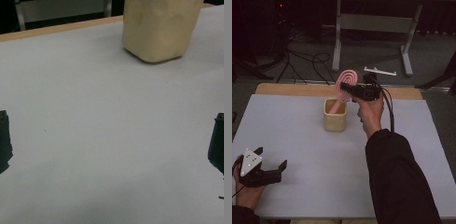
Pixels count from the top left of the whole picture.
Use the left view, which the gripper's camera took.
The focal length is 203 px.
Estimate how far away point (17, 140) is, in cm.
19.1
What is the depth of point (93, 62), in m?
0.304
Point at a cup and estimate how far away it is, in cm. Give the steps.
Location: (160, 30)
Opposite edges: (122, 31), (192, 31)
Span in the image = 192 − 122 = 70 px
True span ≈ 9.8 cm
Distance = focal length × true span ÷ span in the image = 203 × 9.8 ÷ 70 = 28.4 cm
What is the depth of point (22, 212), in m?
0.142
